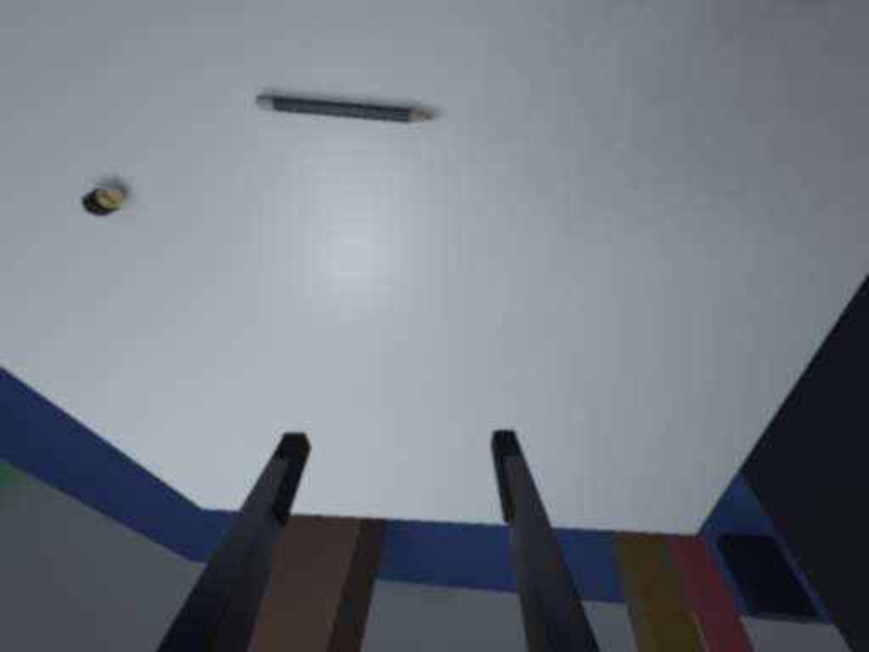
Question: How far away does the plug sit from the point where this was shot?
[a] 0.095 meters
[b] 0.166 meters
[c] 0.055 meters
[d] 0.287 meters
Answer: d

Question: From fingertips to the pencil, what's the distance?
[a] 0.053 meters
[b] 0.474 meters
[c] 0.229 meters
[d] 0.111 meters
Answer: c

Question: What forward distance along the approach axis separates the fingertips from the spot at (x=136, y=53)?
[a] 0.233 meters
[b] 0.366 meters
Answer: a

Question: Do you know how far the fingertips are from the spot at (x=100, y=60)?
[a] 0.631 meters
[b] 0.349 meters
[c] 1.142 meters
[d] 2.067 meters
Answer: b

